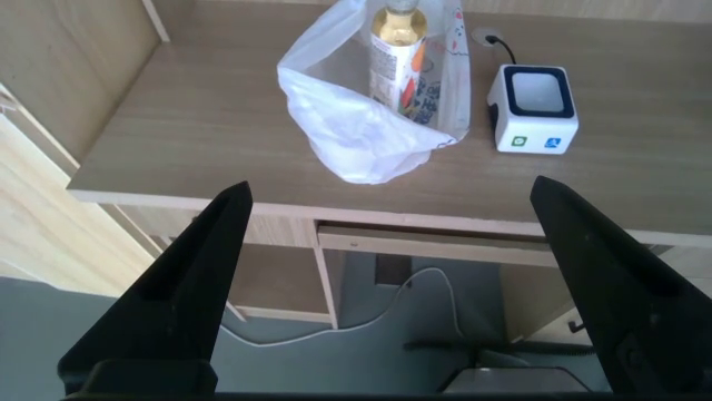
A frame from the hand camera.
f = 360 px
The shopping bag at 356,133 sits 0.421 m from the camera.
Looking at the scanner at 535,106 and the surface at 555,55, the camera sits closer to the scanner at 535,106.
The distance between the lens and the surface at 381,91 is 0.527 m.
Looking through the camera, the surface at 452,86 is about 0.518 m away.
